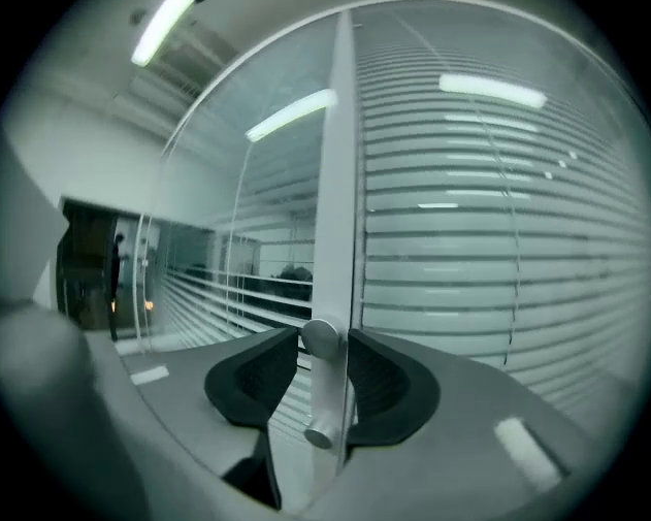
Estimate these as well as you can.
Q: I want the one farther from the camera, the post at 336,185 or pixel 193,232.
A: pixel 193,232
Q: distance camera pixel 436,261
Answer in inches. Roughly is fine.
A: approximately 5 inches
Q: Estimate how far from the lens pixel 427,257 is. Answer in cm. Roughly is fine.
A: approximately 12 centimetres
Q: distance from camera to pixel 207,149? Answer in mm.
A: approximately 346 millimetres
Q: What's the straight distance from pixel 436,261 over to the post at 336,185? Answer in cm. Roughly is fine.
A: approximately 11 centimetres
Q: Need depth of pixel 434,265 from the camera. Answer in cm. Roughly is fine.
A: approximately 12 centimetres
